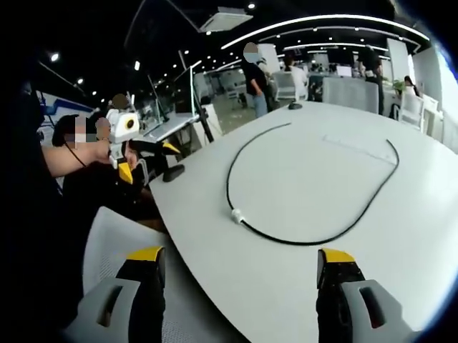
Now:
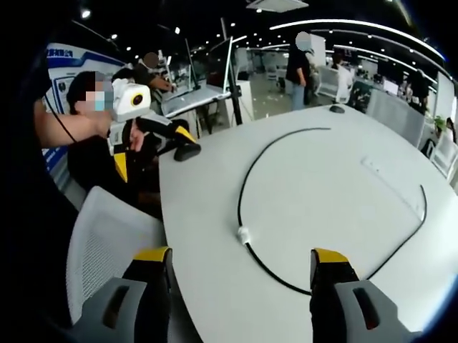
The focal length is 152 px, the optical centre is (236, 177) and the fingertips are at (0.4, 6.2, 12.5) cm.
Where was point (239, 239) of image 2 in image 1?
[234, 220]
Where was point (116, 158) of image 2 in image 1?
[121, 167]
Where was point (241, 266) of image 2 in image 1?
[241, 239]
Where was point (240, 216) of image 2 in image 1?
[230, 202]
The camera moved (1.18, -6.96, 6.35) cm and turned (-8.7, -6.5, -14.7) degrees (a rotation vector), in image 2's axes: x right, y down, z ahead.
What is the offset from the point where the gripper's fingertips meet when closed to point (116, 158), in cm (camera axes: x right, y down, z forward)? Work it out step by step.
In image 1: (121, 167)
Lens distortion: too large to triangulate
Depth by eye ≈ 17.5 cm
Right of the camera ≈ -18.1 cm
Down from the camera ≈ -2.8 cm
From the fingertips = (right, down, depth) − fingertips = (-18.1, -2.8, 17.5) − (0.4, 6.2, 12.5) = (-18.5, -9.0, 5.0) cm
Would the fingertips close on that exact spot? no
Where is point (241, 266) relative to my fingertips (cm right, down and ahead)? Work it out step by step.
In image 1: (241, 239)
Lens distortion: too large to triangulate
Depth by eye ≈ 22.6 cm
Right of the camera ≈ 0.9 cm
Down from the camera ≈ 15.0 cm
From the fingertips = (right, down, depth) − fingertips = (0.9, 15.0, 22.6) − (0.4, 6.2, 12.5) = (0.5, 8.8, 10.1) cm
Would the fingertips close on that exact spot? no
